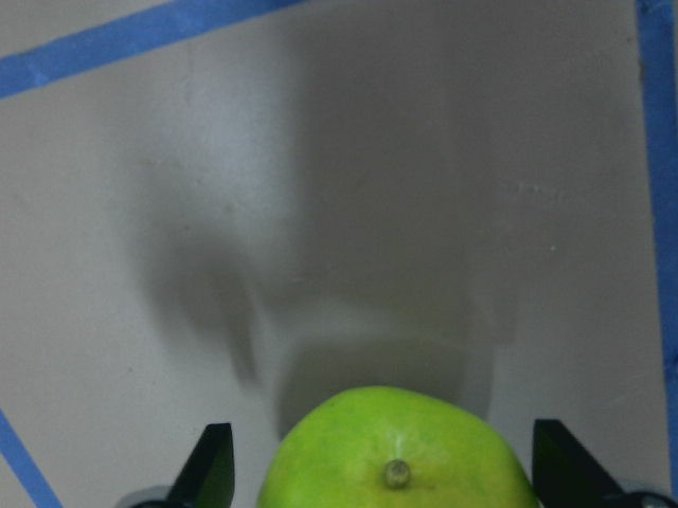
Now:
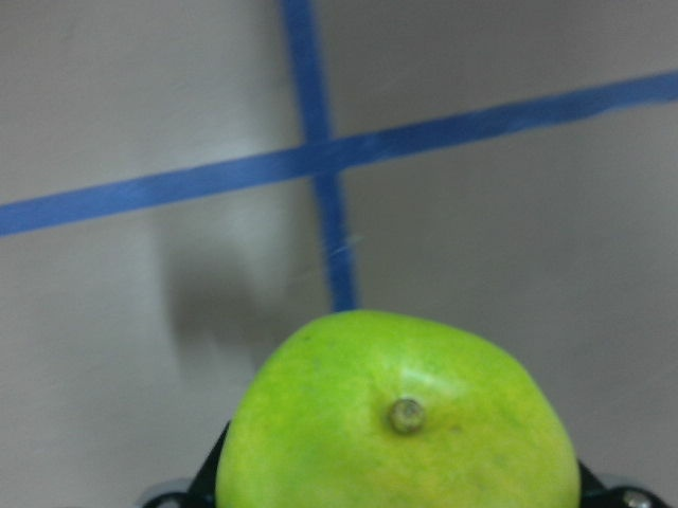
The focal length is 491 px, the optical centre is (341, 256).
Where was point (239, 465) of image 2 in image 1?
moved
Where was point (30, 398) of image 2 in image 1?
[282, 226]
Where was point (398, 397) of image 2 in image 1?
moved
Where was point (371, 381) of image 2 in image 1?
moved
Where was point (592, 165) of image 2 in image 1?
out of view
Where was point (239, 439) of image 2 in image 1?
moved
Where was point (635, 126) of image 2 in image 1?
out of view
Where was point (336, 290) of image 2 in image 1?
[646, 64]
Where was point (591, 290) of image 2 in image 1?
out of view
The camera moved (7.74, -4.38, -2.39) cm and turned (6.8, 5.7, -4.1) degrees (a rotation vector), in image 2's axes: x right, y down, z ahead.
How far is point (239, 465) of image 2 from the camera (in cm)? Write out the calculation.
Same point in image 1: it moved, so can't triangulate
Depth ≈ 10.4 cm
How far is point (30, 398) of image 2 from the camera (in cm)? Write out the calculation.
Same point in image 1: (282, 226)
Lens distortion: small
Corrected for the turn = (282, 226) rotated by (-6.8, -5.7, 4.1) degrees = (232, 278)
Shift in x = 232 - 30 = 202 px
Pixels from centre = 232 - 341 = -109 px
Depth = (focal length · move right - pixels from centre · move ahead) / shift = (491 · 7.74 - (-109) · (-2.39)) / 202 = (3800.34 - 260.51) / 202 = 3539.83 / 202 = 17.5 cm
